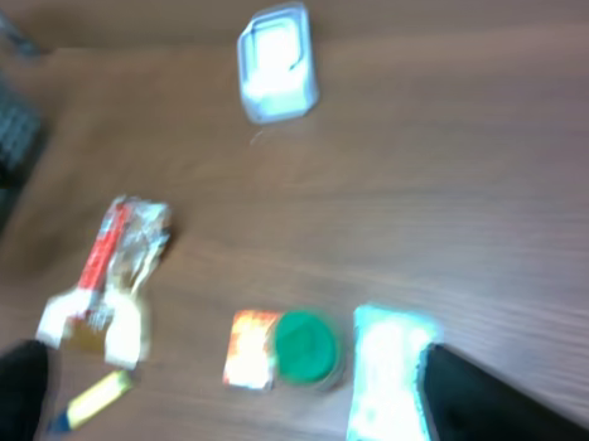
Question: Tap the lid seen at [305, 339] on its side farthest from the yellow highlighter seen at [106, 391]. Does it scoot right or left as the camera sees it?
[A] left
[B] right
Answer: A

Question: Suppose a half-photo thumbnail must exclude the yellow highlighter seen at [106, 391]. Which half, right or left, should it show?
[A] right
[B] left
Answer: A

